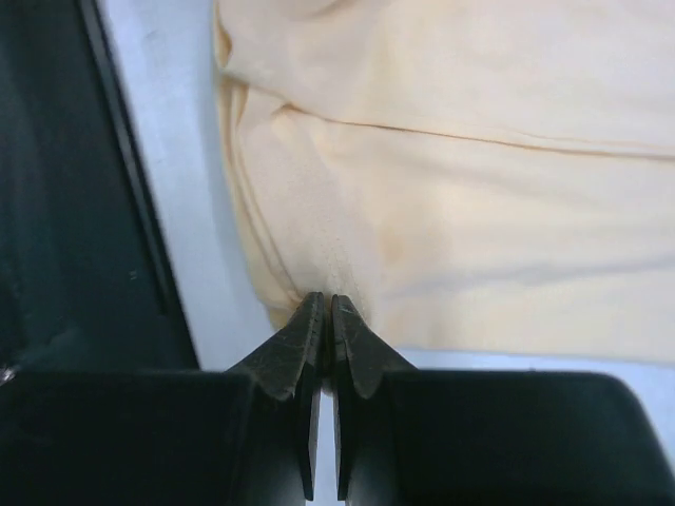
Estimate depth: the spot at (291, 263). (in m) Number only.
0.189
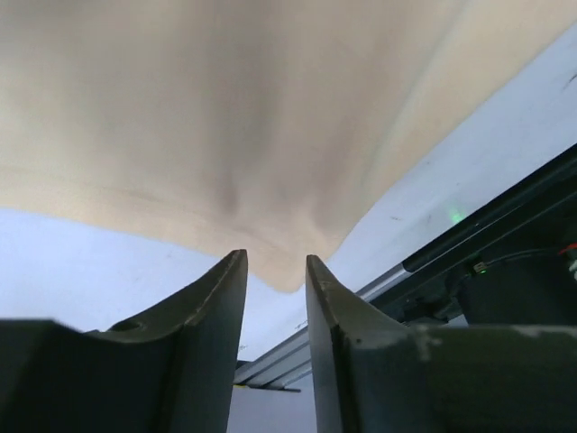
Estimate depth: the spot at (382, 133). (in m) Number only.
0.143
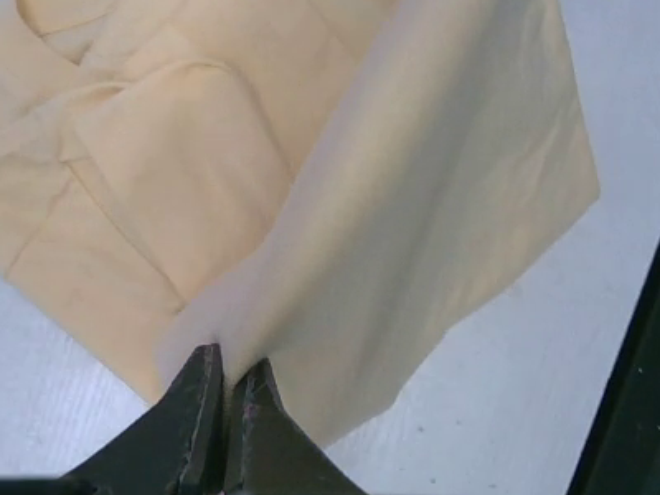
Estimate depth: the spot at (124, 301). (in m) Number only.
0.328
